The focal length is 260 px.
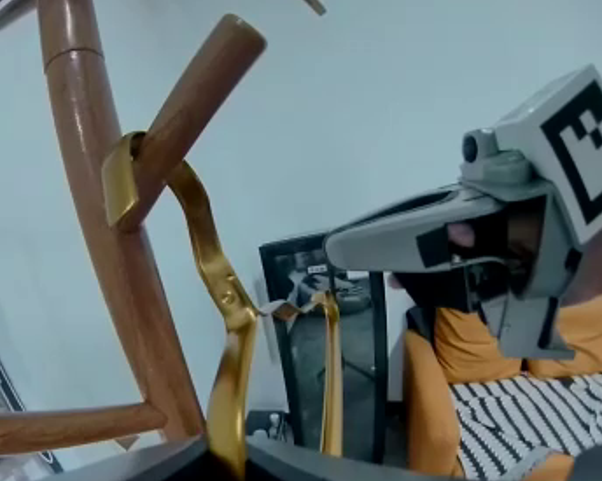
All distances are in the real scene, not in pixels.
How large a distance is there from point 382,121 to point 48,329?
4.664 ft

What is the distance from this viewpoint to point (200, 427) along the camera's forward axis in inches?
4.87

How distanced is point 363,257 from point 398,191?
1140mm

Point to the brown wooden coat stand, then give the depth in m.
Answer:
[88,156], 0.095 m

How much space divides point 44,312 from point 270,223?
1.023 meters

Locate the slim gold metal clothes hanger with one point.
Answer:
[231,389]

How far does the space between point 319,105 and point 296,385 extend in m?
1.211

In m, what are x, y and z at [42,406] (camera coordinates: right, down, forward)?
(-0.577, 0.364, 0.330)

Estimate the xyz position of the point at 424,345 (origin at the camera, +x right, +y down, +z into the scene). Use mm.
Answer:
(530, 404, 1058)

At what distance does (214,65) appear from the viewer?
78mm

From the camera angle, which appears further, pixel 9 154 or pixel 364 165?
pixel 364 165

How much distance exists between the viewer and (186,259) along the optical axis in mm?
1015

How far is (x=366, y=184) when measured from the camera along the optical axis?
124.0cm

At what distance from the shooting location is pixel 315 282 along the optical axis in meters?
0.907

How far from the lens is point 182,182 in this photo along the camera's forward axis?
121mm

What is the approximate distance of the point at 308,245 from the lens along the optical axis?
899mm

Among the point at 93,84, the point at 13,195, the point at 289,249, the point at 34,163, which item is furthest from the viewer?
the point at 289,249

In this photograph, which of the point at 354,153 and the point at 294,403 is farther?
the point at 354,153

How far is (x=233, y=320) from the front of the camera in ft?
0.352
